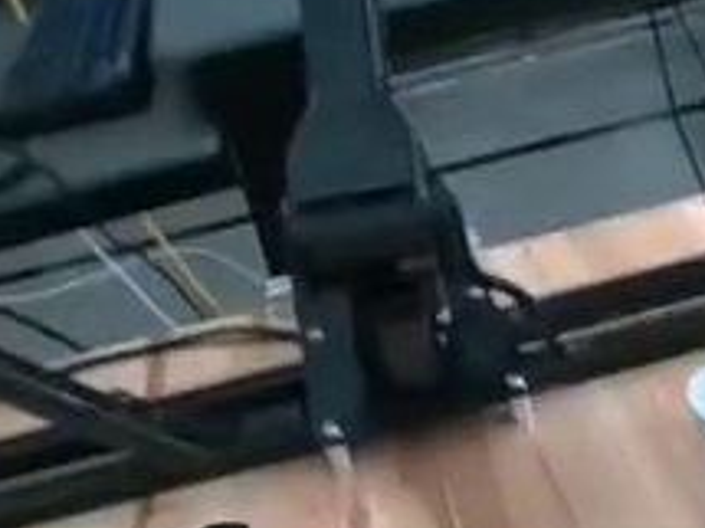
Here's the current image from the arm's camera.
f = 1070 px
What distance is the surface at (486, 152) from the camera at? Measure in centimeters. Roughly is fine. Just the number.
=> 303
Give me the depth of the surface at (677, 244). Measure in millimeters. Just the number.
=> 704
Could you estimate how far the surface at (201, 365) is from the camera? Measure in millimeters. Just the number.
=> 713
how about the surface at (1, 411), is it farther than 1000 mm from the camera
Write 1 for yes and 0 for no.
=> 0
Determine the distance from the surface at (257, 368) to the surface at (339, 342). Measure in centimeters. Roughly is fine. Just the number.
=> 9
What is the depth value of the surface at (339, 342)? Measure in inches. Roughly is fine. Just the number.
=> 24
